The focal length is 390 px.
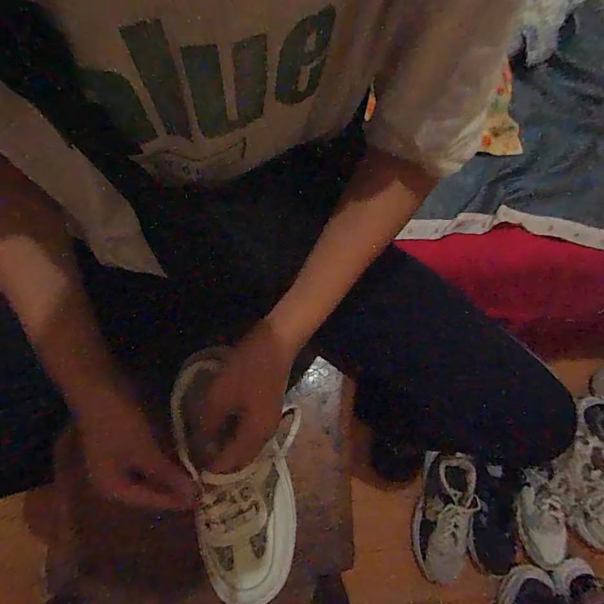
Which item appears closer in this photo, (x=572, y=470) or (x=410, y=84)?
(x=410, y=84)

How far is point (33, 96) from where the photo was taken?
0.22 metres

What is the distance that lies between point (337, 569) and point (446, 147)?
433mm

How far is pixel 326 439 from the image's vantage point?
47.3 centimetres

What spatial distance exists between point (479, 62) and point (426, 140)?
0.185 ft

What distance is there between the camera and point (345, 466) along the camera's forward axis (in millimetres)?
464

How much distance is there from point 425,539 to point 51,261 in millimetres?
855

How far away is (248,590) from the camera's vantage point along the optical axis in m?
0.36

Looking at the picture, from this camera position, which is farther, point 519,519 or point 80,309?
point 519,519

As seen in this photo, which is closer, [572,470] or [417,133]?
[417,133]

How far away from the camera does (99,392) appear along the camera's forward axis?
0.35m

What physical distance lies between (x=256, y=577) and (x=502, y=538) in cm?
68.6

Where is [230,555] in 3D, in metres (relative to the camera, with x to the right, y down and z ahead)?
(-0.066, 0.235, 0.360)

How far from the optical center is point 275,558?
0.37 m

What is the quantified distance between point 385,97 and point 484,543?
0.90 m

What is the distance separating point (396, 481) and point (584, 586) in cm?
39.9

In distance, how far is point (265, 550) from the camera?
1.216 ft

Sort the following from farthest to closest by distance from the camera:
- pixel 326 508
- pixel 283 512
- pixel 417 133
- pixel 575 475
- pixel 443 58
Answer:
1. pixel 575 475
2. pixel 326 508
3. pixel 283 512
4. pixel 417 133
5. pixel 443 58

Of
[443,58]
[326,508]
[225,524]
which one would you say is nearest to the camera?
[443,58]

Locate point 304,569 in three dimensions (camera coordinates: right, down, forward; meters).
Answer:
(0.002, 0.293, 0.426)

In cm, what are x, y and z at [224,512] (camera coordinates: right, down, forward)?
(-7.1, 19.3, 35.8)

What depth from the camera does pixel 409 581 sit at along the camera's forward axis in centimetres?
81.4

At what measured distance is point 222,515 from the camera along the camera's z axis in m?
0.36
